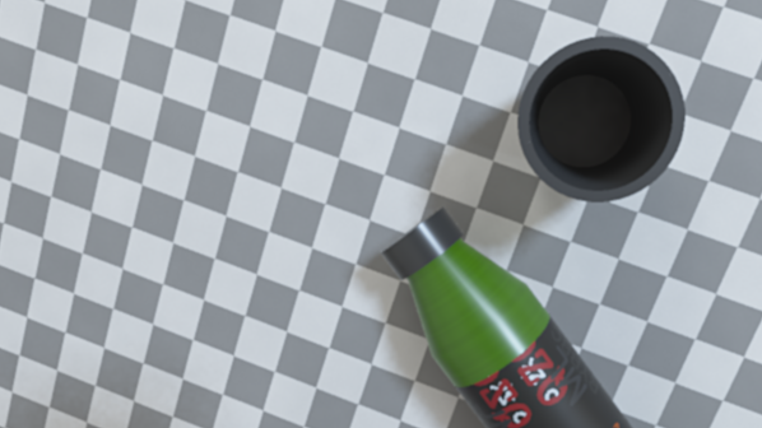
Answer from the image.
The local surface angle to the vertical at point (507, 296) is 35 degrees.
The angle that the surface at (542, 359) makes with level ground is 39 degrees.
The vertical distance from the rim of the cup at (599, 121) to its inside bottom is 5 cm.
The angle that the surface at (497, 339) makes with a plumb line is 73 degrees.
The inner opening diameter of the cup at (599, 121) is 4 cm.
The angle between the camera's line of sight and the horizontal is 74 degrees.
